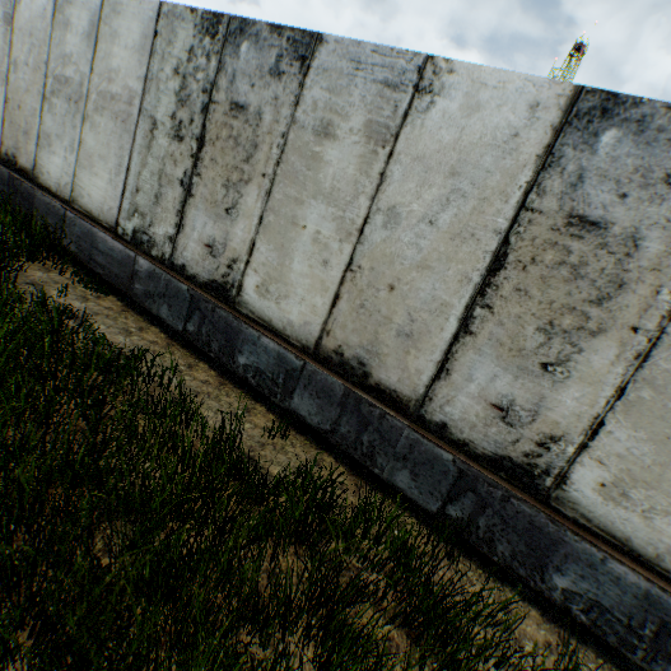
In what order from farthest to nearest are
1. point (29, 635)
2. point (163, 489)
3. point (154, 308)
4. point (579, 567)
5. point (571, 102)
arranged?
point (154, 308)
point (579, 567)
point (571, 102)
point (163, 489)
point (29, 635)

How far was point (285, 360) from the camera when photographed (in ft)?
14.7

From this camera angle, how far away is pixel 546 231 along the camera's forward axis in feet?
10.4

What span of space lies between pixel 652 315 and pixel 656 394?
56 centimetres

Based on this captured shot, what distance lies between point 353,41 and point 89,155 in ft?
14.3

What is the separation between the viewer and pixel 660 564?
3.01m

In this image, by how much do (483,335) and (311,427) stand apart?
6.65 feet

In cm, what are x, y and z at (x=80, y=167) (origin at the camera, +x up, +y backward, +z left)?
(252, -607, 382)

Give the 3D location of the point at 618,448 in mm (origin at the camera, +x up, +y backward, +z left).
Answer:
(-846, -3067, -2107)

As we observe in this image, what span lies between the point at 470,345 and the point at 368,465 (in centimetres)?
157

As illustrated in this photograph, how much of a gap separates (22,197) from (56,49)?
2.43 m

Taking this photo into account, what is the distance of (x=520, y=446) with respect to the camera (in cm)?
340

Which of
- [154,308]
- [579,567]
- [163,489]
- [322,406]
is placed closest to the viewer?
[163,489]

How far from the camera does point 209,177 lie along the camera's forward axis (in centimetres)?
482

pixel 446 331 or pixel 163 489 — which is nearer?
pixel 163 489

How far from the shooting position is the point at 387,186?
375 cm

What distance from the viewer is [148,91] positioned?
17.0 ft

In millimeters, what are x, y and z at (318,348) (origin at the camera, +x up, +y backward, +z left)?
(-134, -4288, 177)

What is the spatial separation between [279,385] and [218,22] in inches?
162

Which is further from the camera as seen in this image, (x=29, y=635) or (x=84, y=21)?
(x=84, y=21)

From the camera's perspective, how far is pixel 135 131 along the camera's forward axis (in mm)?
5383

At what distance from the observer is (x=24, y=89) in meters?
6.63

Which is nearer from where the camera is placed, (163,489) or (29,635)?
(29,635)
